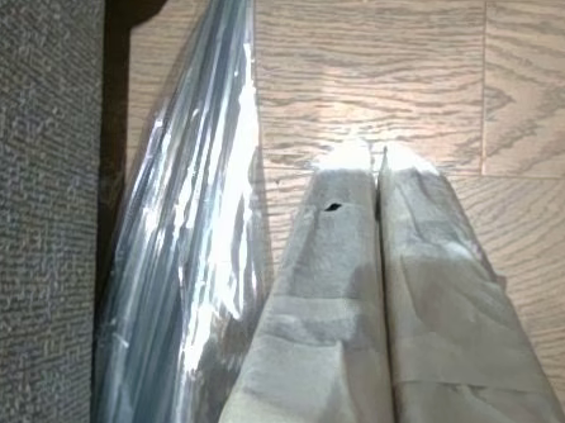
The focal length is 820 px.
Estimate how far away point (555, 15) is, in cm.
60.3
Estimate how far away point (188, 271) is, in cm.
55.7
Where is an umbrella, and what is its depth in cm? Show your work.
Position in the image: (184, 296)
Edges: (120, 225), (269, 255)
Apparent span = √((269 - 120)² + (255 - 225)²) = 152 px
Physical span ≈ 10.8 cm
Distance from the camera = focal length × physical span / apparent span = 820 × 10.8 / 152 = 58.3 cm
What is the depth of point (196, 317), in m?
0.550
